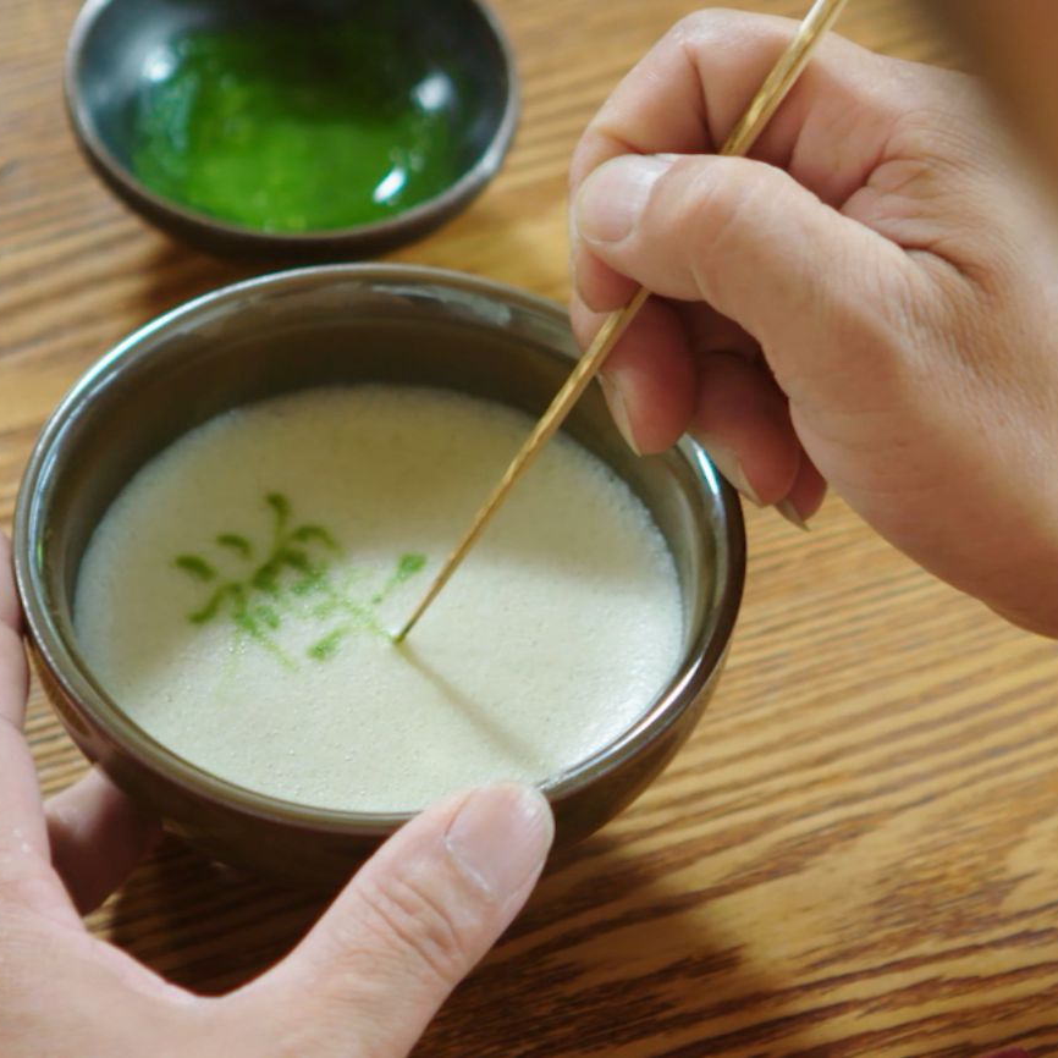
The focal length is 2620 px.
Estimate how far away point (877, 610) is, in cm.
52.2
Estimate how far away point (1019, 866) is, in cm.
48.5
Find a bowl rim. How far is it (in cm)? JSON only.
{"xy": [292, 811], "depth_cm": 41.5}
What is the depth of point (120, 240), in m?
0.56
